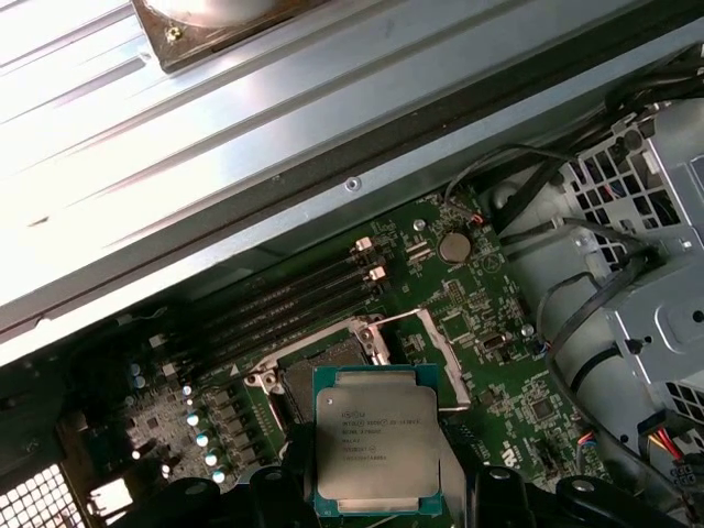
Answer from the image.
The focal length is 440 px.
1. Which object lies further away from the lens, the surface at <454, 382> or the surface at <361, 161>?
surface at <454, 382>
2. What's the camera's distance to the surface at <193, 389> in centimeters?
29.2
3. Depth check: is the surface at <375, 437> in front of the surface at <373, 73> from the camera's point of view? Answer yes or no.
yes
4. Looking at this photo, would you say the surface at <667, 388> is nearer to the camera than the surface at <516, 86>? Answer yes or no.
no
